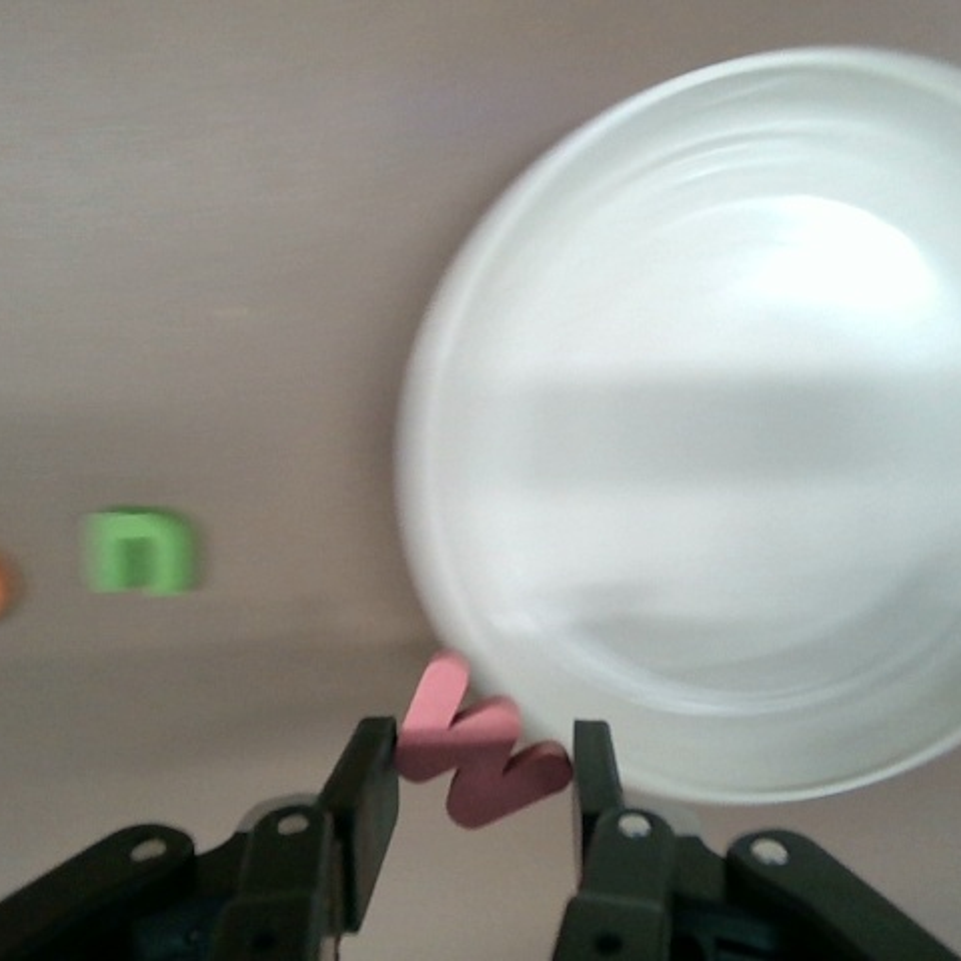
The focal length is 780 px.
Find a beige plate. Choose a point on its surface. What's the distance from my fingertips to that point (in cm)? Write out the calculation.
Where the fingertips would meet: at (488, 765), depth ≈ 16.4 cm
Beige plate: at (795, 401), depth ≈ 21.7 cm
Ahead = object depth − fingertip depth = 21.7 − 16.4 = 5.3 cm
Right of the fingertips ≈ 8.3 cm
Down from the fingertips ≈ -8.3 cm
Straight-line distance = √(ahead² + right² + down²) = √(5.3² + 8.3² + (-8.3)²) = 12.9 cm
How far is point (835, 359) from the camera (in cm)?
21.5
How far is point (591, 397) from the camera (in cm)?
21.3
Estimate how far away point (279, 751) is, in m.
0.24
